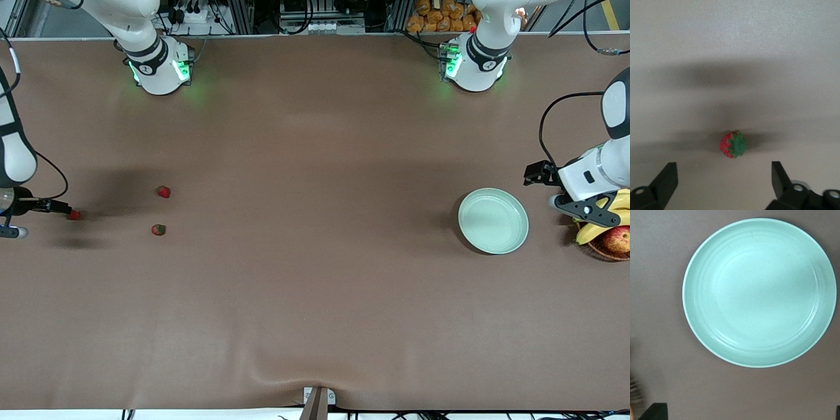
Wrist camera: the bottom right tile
The real-world width of the plate seen at (760,292) is close to 19.8 cm.
The image puts the plate seen at (760,292) at a depth of 38.8 cm.
